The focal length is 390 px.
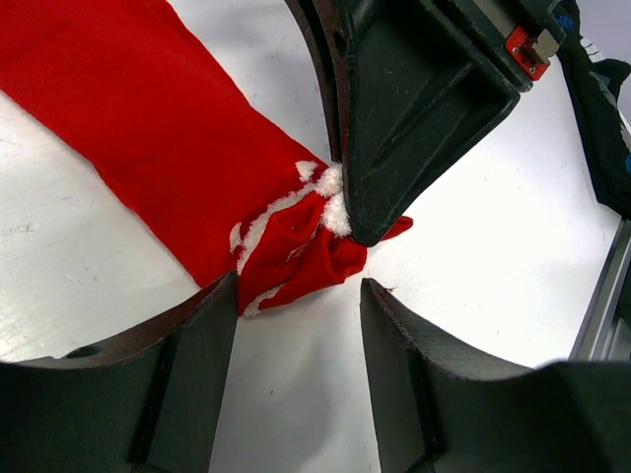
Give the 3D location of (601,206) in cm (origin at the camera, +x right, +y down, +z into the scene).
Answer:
(29.5, -3.3, 39.1)

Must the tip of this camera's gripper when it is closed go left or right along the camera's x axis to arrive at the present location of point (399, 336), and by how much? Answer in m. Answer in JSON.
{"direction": "right", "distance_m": 0.025}

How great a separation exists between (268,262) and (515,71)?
0.359 ft

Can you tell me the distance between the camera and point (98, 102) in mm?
154

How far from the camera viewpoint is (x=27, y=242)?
13.2 centimetres

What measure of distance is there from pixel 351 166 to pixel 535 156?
0.937 feet

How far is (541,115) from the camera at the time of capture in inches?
15.24

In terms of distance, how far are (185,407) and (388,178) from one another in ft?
0.344

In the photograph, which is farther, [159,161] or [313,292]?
[313,292]

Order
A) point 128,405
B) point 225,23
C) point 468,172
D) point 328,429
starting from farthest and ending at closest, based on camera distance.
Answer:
point 468,172, point 225,23, point 328,429, point 128,405

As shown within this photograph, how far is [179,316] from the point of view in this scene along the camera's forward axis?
0.098 metres

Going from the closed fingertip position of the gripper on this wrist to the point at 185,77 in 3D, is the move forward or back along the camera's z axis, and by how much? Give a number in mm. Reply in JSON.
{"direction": "forward", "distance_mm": 22}

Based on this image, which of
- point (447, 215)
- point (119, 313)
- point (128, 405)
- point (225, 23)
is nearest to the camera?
point (128, 405)

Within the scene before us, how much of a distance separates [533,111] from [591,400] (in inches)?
16.73

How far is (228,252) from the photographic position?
15.8 centimetres

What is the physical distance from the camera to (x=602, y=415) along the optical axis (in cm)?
3.0

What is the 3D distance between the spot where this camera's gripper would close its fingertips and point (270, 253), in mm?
16

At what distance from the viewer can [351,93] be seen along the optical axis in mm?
129

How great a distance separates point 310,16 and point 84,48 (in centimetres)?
9.7

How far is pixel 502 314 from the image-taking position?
251mm

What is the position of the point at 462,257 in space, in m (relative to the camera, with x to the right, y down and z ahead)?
(0.096, 0.012, 0.249)

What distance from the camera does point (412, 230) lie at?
0.765 ft

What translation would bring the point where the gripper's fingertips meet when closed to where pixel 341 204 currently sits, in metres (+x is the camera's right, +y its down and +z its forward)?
(0.017, -0.031, 0.005)

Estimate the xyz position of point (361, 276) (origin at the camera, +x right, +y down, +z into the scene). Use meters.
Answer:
(0.025, 0.019, 0.201)

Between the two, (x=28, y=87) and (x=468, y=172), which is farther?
(x=468, y=172)

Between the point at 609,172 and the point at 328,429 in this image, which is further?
the point at 609,172

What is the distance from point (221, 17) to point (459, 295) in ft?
0.694
